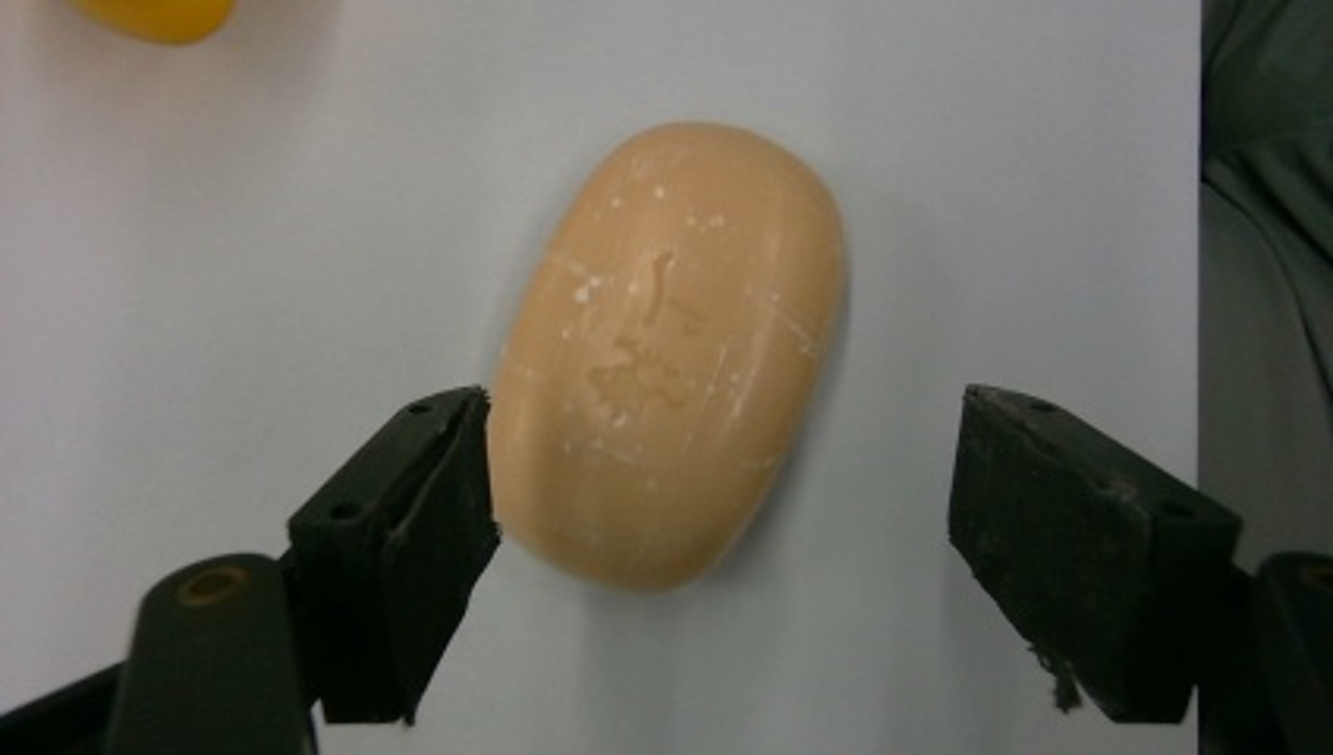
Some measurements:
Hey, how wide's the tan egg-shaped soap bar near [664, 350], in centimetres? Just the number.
5.5
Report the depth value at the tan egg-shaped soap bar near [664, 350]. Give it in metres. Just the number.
0.119
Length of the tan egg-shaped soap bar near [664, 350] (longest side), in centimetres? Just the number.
8.8
